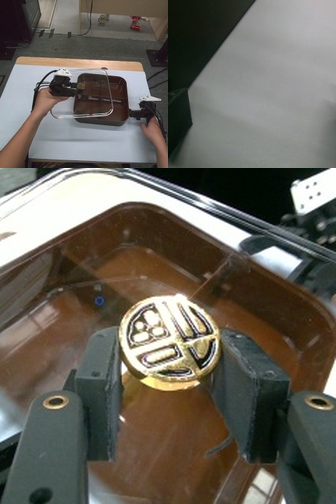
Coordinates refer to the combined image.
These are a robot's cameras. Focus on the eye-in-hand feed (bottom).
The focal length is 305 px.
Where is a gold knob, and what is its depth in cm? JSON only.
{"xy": [170, 339], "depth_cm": 9.7}
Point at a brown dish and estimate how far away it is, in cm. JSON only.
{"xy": [293, 308], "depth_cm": 31.1}
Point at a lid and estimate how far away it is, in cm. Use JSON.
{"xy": [55, 210], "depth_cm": 40.1}
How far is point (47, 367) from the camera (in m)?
0.27
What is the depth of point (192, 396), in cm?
27.3
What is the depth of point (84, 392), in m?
0.07
